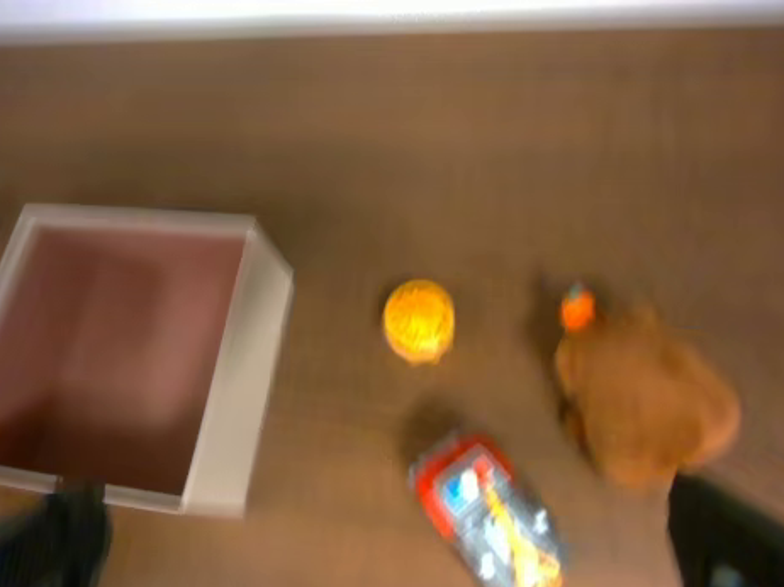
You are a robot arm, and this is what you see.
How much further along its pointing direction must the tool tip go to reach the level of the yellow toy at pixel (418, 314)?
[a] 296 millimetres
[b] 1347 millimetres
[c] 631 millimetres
a
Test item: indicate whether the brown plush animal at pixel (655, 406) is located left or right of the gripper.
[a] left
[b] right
b
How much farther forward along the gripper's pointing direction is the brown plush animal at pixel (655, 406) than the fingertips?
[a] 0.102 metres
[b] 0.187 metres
b
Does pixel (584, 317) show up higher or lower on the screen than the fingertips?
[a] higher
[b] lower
a
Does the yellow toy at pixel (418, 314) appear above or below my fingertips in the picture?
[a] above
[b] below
a
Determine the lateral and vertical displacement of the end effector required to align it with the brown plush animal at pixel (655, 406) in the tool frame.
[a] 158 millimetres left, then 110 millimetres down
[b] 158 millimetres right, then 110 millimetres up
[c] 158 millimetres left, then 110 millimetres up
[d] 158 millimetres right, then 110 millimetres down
d
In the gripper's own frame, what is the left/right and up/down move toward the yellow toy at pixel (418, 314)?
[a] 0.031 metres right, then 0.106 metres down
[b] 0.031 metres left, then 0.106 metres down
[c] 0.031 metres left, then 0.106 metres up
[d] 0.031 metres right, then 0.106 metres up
a
